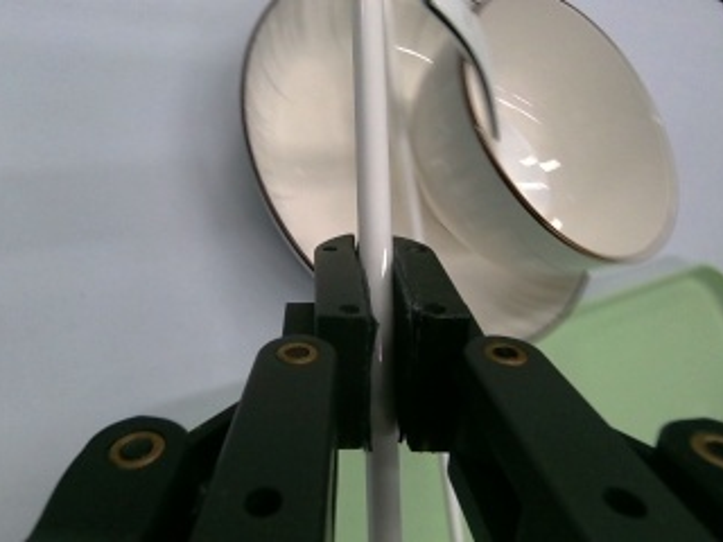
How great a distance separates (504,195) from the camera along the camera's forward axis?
0.539 feet

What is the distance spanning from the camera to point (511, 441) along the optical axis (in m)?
0.059

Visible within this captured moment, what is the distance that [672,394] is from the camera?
28.6 centimetres

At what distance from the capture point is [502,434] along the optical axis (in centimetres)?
6.2

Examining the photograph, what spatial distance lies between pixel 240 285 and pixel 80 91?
0.312ft

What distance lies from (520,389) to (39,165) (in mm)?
172

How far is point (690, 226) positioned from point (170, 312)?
0.337m

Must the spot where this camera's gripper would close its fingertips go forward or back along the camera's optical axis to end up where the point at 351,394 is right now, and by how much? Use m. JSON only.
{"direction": "back", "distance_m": 0.033}

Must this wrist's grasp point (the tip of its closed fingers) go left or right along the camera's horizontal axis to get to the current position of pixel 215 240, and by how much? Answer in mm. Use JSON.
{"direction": "left", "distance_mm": 57}

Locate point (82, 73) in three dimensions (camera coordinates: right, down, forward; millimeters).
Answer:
(-107, -76, 178)

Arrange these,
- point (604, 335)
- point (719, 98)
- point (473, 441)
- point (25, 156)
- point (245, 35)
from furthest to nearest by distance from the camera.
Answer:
point (719, 98), point (604, 335), point (245, 35), point (25, 156), point (473, 441)

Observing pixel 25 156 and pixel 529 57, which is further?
pixel 529 57

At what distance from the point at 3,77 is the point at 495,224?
0.183 m

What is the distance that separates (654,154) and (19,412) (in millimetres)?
259

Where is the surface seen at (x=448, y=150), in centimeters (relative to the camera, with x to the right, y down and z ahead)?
(3.0, -4.2, 17.3)

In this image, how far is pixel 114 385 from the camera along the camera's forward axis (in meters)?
0.155

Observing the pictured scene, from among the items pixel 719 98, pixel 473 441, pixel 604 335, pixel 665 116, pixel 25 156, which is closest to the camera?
pixel 473 441

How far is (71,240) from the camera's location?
161mm

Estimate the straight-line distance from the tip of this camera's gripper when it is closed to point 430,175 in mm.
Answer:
87

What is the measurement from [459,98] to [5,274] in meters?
0.159

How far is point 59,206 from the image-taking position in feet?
0.531

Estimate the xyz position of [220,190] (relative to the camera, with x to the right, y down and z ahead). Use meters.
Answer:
(-0.056, -0.032, 0.191)

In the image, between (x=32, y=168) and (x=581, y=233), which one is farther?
(x=581, y=233)

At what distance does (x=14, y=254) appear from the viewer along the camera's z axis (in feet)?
0.496

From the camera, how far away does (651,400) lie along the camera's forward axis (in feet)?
0.907

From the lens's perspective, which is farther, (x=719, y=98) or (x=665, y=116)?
(x=719, y=98)

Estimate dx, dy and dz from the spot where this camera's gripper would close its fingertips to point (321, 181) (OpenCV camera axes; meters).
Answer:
(-0.018, -0.040, 0.096)
